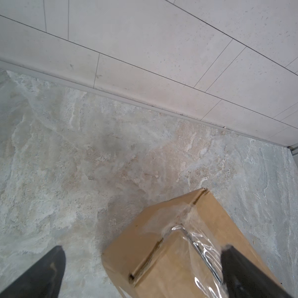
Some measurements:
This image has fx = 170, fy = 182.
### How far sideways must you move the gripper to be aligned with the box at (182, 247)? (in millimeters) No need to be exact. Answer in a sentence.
I need to move sideways to line up with the box at (182, 247), and the move is 39 millimeters to the right.

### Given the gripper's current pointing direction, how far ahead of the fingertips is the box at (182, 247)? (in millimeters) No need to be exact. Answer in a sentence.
The axial distance from the jaws to the box at (182, 247) is 43 millimeters.

